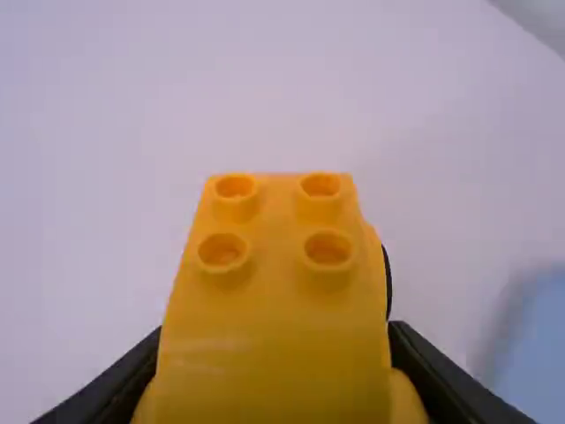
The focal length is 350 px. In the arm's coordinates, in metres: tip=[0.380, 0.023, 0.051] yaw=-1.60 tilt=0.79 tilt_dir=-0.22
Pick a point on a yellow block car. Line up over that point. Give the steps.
Yellow block car: at (274, 301)
Where the gripper would land: (286, 343)
Gap right in the picture ≈ -0.008 m
Gap up in the picture ≈ 0.008 m
Picture right, in the arm's axes = (cos(yaw), sin(yaw)) = (cos(-1.60), sin(-1.60)) = (-0.029, -1.000)
Picture up, in the arm's axes = (-sin(yaw), cos(yaw)) = (1.000, -0.029)
Move = gap right × picture right + gap up × picture up = -0.008 × (-0.029, -1.000) + 0.008 × (1.000, -0.029) = (0.008, 0.008) m
New position = tip + move = (0.380, 0.023) + (0.008, 0.008) = (0.388, 0.031) m
Distance to move = √(0.008² + 0.008²) = 0.011 m
Lined up before moving (within 0.02 m)? 0.011 < 0.02, so yes
